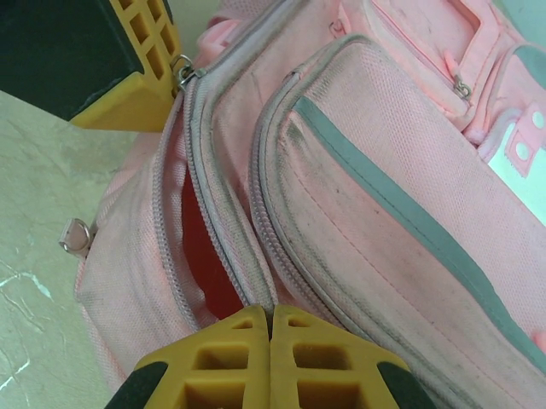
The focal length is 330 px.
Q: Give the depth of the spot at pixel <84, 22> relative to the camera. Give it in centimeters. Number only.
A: 8.8
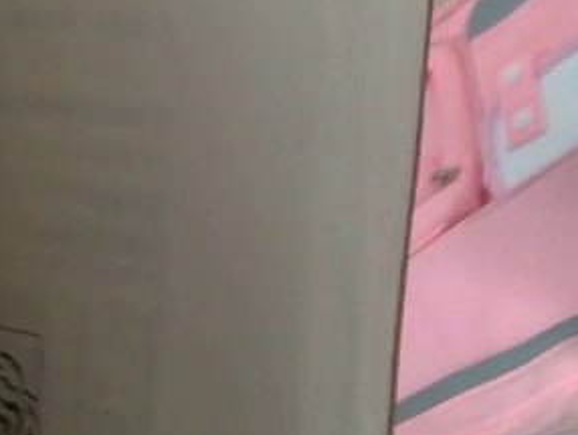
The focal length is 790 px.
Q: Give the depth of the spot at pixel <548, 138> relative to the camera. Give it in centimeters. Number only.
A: 39.7
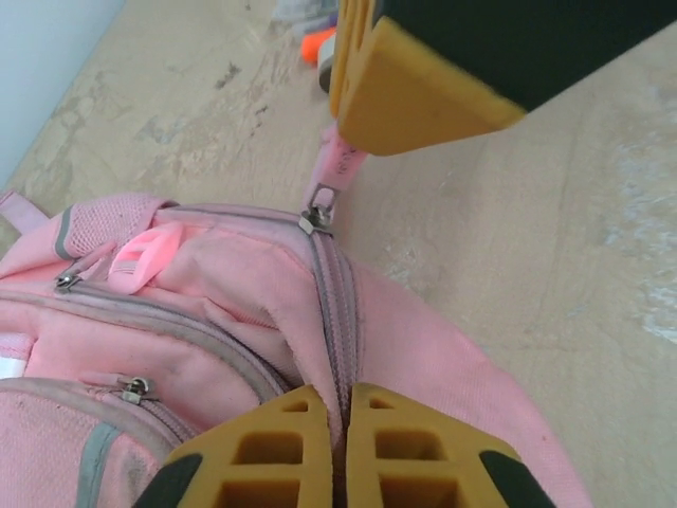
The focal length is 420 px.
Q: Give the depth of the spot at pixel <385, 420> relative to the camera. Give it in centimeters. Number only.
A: 7.3
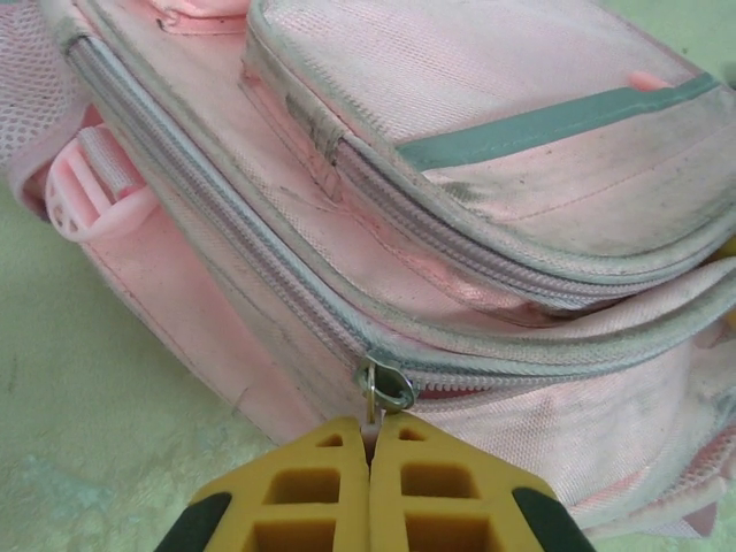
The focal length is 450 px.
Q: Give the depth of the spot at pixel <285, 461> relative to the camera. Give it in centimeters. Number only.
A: 7.3
